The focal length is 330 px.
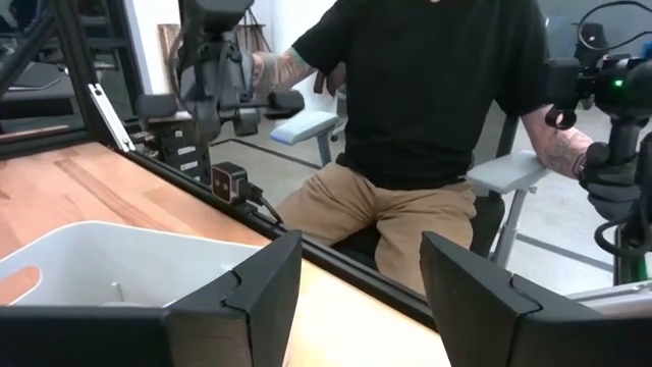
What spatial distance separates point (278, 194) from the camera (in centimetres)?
246.3

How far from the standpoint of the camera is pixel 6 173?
21.07 inches

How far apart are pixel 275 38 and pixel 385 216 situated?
3311mm

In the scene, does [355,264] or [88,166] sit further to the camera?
[88,166]

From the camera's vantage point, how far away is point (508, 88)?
2.044ft

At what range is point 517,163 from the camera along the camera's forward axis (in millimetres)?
728

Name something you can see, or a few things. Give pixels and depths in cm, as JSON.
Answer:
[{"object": "seated person", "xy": [428, 92], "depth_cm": 60.4}]

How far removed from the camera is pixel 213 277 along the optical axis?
0.868ft

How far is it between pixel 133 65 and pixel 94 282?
3.83 m

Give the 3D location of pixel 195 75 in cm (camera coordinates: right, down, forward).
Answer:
(-15.6, -12.8, 38.1)

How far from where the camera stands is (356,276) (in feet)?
1.11

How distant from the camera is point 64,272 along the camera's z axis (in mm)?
255

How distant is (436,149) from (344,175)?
8.05 inches

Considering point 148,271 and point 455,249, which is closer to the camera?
point 455,249

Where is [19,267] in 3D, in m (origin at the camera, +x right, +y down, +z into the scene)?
(-0.213, 0.056, 0.225)

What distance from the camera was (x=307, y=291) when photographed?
324mm

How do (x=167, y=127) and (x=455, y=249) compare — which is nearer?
(x=455, y=249)

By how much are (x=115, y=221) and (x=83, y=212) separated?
0.06m
